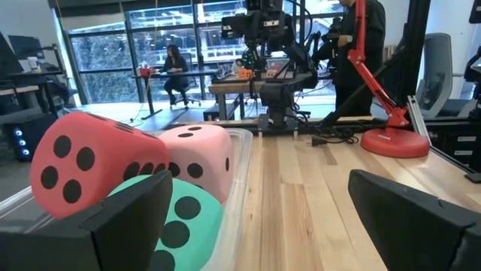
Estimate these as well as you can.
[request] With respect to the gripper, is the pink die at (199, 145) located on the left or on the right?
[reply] Left.
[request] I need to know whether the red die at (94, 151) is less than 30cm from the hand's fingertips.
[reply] Yes.
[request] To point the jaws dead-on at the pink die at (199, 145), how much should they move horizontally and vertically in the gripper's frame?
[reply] Left by 5.5cm; down by 3.9cm.
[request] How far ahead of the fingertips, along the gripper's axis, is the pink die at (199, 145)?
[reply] ~13.9cm.
